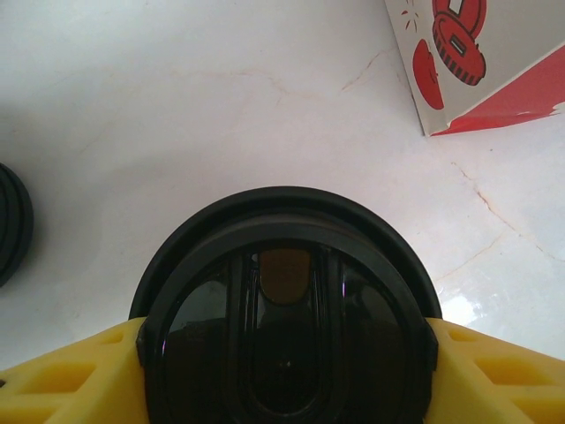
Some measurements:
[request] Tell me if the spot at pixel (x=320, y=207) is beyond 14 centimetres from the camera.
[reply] no
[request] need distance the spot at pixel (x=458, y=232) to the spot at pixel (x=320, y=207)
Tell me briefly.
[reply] My estimate is 14.4 centimetres.
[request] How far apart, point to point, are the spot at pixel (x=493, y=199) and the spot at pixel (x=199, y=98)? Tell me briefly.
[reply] Roughly 19.1 centimetres in a straight line.
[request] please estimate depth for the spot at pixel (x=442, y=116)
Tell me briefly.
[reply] It's about 18.8 centimetres away.
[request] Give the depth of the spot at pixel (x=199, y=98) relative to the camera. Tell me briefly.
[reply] It's roughly 21.6 centimetres from the lens.
